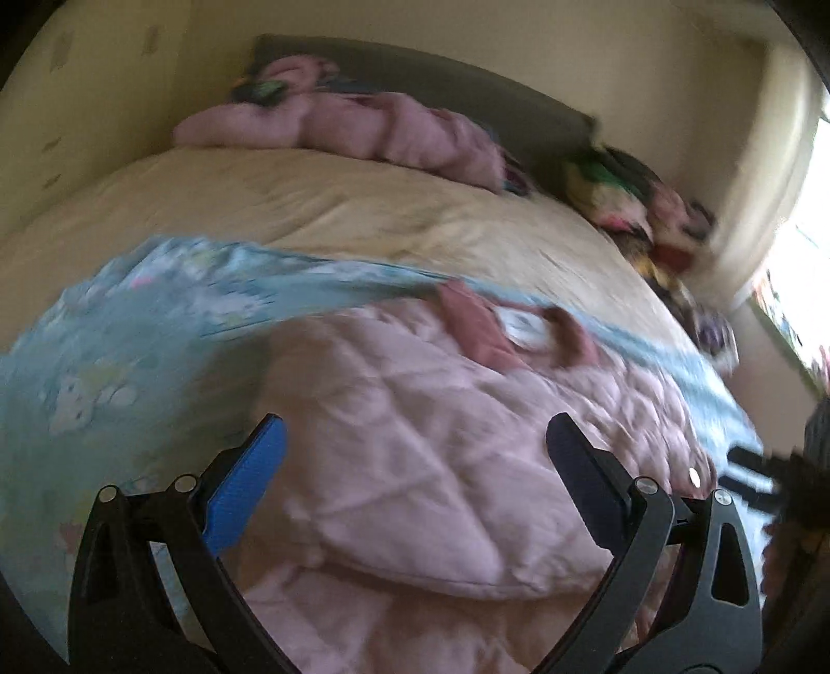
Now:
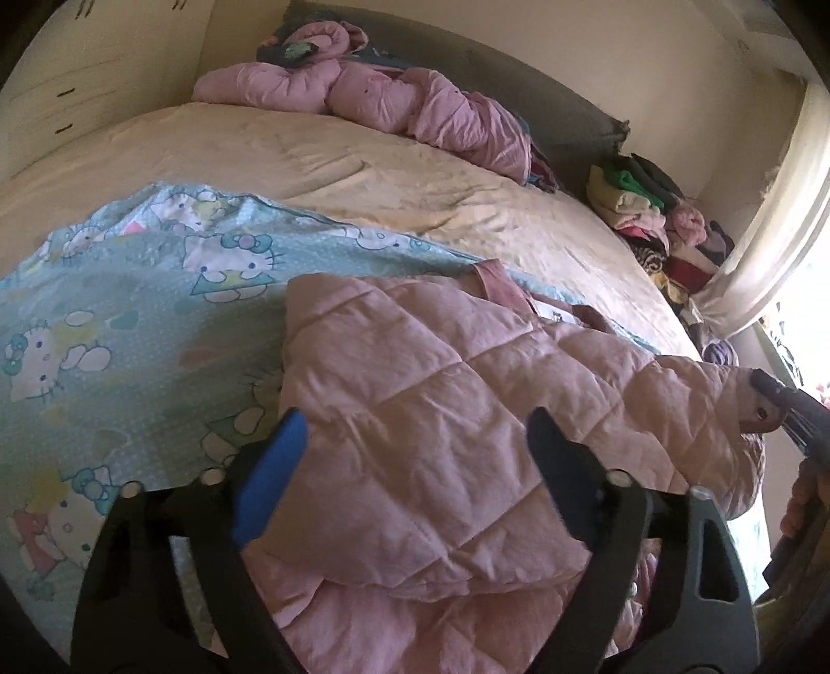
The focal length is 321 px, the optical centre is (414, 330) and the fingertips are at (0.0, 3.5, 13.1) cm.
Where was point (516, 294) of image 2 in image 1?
[477, 306]
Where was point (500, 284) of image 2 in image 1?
[462, 299]
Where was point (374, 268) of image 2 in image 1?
[352, 297]
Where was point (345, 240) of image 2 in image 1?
[325, 276]
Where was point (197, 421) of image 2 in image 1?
[215, 437]
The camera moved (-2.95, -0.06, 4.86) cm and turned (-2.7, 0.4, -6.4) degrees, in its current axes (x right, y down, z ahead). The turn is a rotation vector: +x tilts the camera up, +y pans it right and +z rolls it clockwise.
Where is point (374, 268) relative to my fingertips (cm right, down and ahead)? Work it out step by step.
In image 1: (352, 297)
Lens distortion: small
Corrected for the turn = (352, 297) rotated by (2.7, -0.4, 6.4) degrees = (354, 275)
Parallax in x = 354 - 374 = -20 px
Pixels from centre = 354 - 414 = -60 px
Depth = (focal length * move right - pixels from centre * move ahead) / parallax = (321 * (-2.95) - (-60) * 4.86) / (-20) = (-946.95 - (-291.6)) / (-20) = -655.35 / (-20) = 32.8 cm
Right of the camera = (x - centre x) * depth / focal length = (374 - 414) * 32.8 / 321 = -4.1 cm
Down from the camera = (y - centre y) * depth / focal length = (268 - 330) * 32.8 / 321 = -6.3 cm
Offset = (right, down, depth) - fingertips = (-4.1, -6.3, 32.8) - (0.0, 3.5, 13.1) = (-4.1, -9.8, 19.7) cm
Would the fingertips close on that exact spot? no
